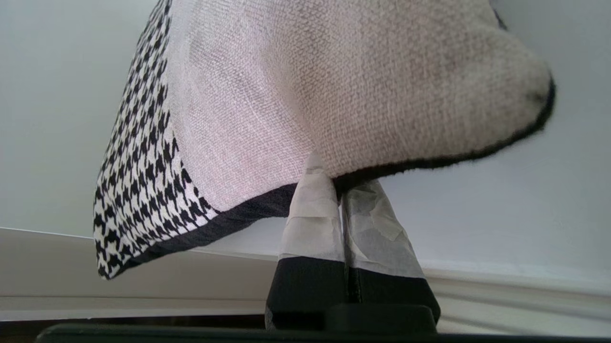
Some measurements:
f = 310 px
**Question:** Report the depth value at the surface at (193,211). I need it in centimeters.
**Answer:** 19.8cm.

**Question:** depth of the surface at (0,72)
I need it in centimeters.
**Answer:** 41.6cm.

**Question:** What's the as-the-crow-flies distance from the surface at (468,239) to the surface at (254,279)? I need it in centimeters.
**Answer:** 44.6cm.

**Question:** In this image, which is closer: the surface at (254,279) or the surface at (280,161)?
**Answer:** The surface at (280,161).

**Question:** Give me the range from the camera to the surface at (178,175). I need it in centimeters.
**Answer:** 19.5cm.

